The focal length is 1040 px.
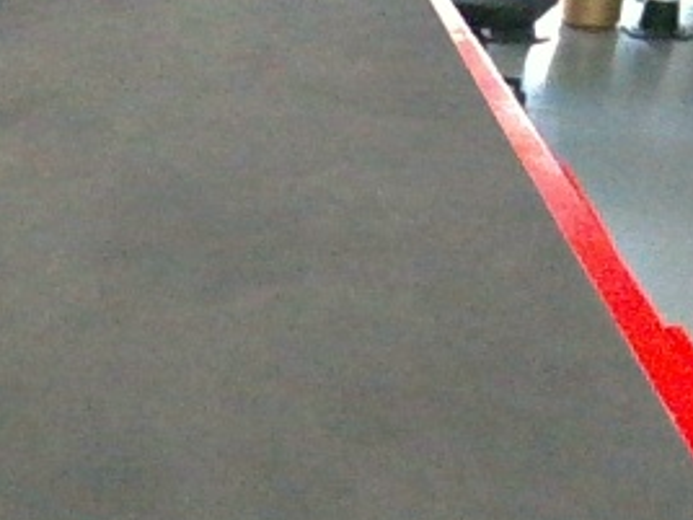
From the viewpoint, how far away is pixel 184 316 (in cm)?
60.7

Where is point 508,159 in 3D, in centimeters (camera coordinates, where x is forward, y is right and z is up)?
(88.5, 13.2, 8.1)

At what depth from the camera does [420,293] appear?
65.1 cm

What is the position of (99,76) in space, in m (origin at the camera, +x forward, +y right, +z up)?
(1.060, -0.251, 0.185)

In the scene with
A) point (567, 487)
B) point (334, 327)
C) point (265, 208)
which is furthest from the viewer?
point (265, 208)

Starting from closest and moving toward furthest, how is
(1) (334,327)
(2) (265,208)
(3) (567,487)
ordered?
(3) (567,487), (1) (334,327), (2) (265,208)

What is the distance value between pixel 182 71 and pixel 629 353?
0.642 meters

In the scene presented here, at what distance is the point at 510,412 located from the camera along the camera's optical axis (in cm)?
53.0

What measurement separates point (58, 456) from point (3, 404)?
56mm

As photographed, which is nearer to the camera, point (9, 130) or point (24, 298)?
point (24, 298)

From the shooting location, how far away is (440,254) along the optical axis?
70.6cm

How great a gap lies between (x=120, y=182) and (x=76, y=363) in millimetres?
280

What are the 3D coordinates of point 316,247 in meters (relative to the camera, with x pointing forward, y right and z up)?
(0.711, -0.021, 0.008)

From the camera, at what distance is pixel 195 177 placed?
0.822 m

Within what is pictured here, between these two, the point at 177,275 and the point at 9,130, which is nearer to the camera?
the point at 177,275

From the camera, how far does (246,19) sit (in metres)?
1.302

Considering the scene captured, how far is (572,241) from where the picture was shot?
2.435 feet

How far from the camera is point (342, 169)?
0.846 meters

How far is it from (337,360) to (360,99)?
48.9cm

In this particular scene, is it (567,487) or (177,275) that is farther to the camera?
(177,275)

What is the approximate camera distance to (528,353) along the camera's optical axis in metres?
0.590

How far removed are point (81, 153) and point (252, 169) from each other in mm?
145

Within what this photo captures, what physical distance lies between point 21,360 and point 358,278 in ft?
0.733
